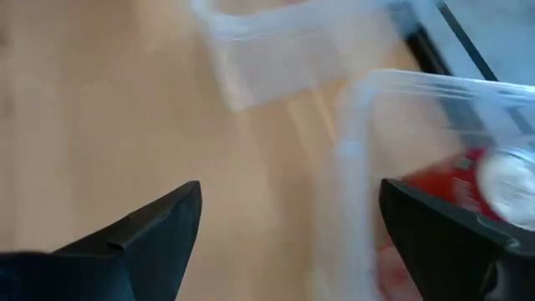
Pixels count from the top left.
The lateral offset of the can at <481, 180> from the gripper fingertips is 5.1 in to the right.
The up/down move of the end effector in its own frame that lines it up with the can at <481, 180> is 0.9 in down.
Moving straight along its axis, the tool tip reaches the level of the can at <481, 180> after 2.4 in.
